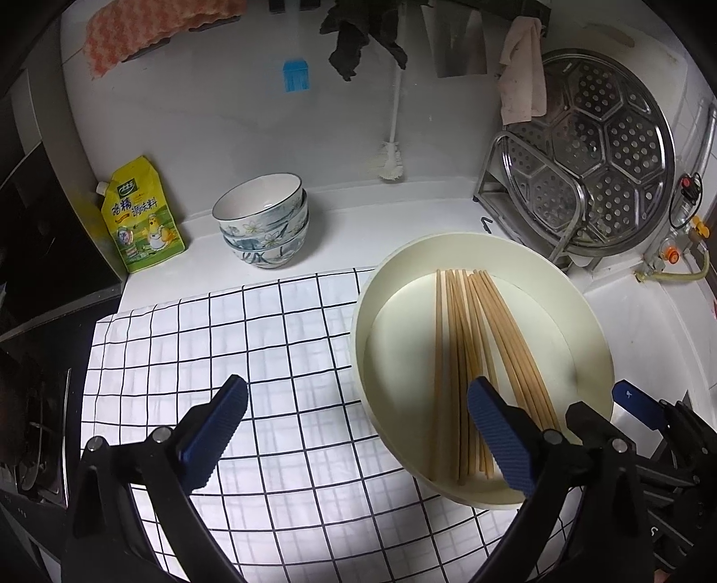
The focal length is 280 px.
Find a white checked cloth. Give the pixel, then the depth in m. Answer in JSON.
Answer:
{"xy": [224, 359], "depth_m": 0.279}

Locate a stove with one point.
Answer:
(36, 426)

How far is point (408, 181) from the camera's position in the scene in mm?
438

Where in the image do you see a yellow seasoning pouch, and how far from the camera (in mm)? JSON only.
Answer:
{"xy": [144, 220], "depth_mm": 320}

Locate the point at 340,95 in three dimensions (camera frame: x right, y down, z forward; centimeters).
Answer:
(-2.3, -27.8, 29.7)

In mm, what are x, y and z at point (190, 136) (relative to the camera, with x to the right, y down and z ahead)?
(-233, -228, 278)

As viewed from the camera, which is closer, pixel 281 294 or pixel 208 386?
pixel 208 386

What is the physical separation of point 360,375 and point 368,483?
115 mm

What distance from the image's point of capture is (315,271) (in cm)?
36.0

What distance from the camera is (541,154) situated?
0.940 ft

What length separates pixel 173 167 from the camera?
0.988 ft

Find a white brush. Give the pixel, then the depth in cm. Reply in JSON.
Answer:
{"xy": [390, 157], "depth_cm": 37.8}

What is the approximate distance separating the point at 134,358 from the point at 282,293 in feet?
0.737

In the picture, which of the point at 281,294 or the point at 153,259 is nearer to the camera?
the point at 281,294

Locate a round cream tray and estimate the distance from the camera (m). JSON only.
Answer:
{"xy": [403, 350], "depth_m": 0.270}

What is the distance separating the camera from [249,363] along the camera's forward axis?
0.279 metres

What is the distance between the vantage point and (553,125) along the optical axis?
0.260 m

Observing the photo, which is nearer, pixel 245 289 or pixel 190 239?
pixel 245 289

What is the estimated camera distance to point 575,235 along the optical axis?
0.287 meters

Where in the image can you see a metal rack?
[592, 166]

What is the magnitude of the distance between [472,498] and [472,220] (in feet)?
1.402

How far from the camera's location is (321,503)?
0.654 ft

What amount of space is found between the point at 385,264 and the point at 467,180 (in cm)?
33.1
